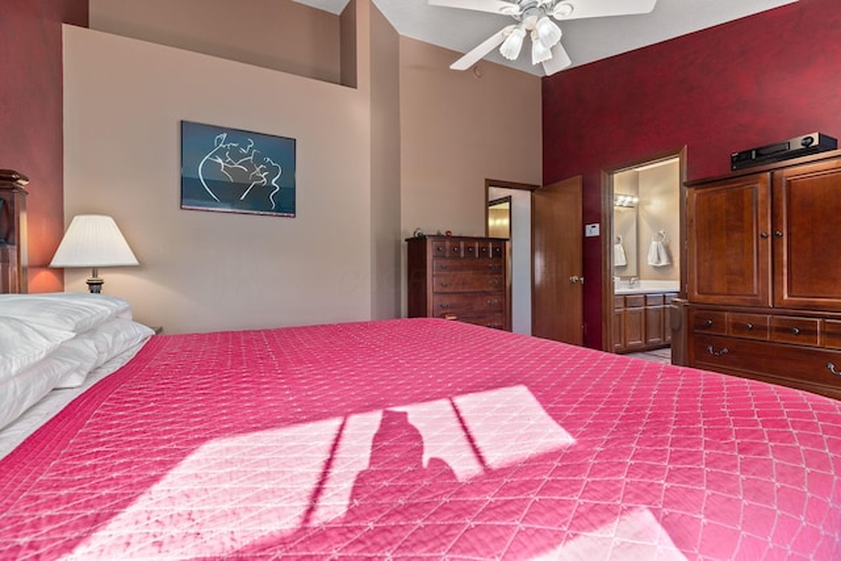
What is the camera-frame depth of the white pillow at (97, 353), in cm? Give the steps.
Edges: (57, 389), (148, 327)
Real size parallel to the image plane ≈ 32.9 cm
Size in the image = sqrt((148 - 57)^2 + (389 - 327)^2) = 110 px
Focal length ≈ 400 px
Distance = focal length * real size / size in the image = 400 * 32.9 / 110 = 119.6 cm
